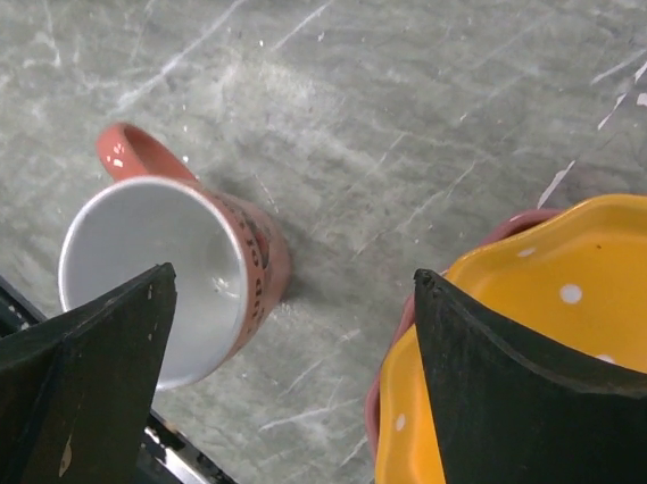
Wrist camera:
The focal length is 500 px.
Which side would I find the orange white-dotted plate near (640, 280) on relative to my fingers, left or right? That's right.
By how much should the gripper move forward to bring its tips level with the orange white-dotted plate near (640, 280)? Something like 1.5 cm.
